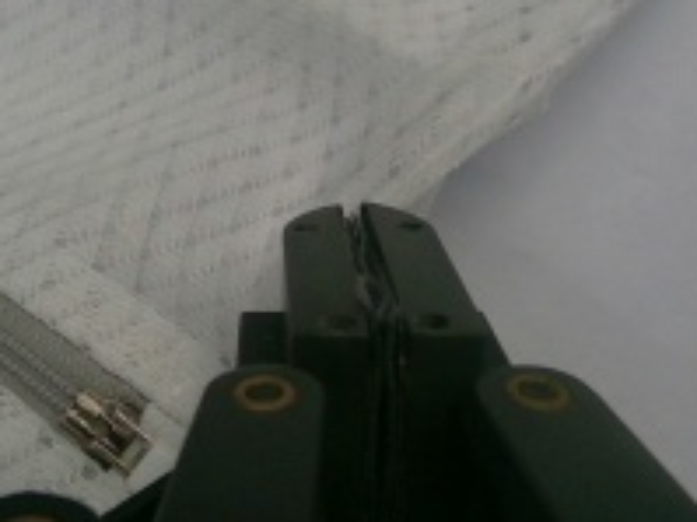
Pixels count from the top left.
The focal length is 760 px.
(1) Pick the nearer of the spot at pixel 85,296 and the spot at pixel 337,89. Reply in plain English.
Solution: Of the spot at pixel 85,296 and the spot at pixel 337,89, the camera is closer to the spot at pixel 85,296.
(2) Kindly provide the distance between the spot at pixel 92,232 and the spot at pixel 509,145. [inches] A rough figure will do. Reply in plain English.
Solution: The distance from the spot at pixel 92,232 to the spot at pixel 509,145 is 3 inches.
(3) Range to the spot at pixel 92,232 (inches)? A rough figure will do. Reply in plain English.
Solution: In camera coordinates, the spot at pixel 92,232 has a depth of 5 inches.
(4) What depth would a depth sensor at the camera report for the spot at pixel 509,145 (inches)? A rough figure will do. Reply in plain English.
Solution: The camera's distance to the spot at pixel 509,145 comes out to 6 inches.
